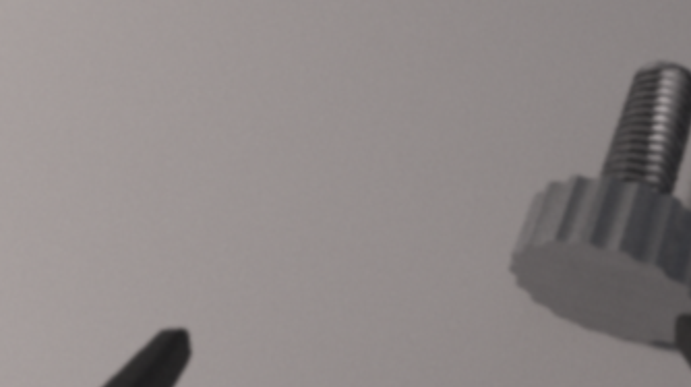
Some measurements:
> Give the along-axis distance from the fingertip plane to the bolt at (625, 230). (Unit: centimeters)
0.9 centimeters.
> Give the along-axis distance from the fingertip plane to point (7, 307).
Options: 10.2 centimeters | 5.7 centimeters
5.7 centimeters
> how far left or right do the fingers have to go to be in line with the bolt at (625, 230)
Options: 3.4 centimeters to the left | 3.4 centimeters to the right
3.4 centimeters to the right
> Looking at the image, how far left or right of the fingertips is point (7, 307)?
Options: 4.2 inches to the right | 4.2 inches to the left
4.2 inches to the left
